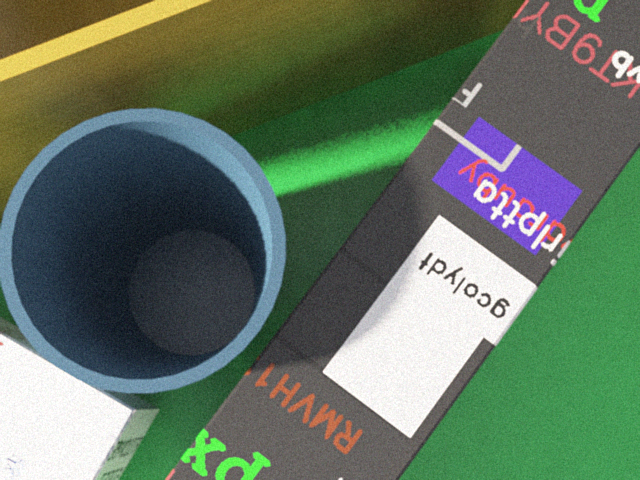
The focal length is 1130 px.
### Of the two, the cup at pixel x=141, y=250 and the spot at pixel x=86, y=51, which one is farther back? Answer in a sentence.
It would be the cup at pixel x=141, y=250.

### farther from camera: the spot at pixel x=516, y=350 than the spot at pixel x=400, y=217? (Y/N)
Y

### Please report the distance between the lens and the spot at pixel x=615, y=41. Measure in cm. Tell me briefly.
27.9 cm from the camera.

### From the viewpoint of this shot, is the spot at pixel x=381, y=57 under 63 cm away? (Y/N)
Y

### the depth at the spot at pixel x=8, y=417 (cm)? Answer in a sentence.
It's roughly 30.8 cm from the lens.

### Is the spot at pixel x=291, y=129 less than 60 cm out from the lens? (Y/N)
Y

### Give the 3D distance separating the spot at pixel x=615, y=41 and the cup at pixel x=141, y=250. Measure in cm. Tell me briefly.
Somewhere around 15.8 cm.

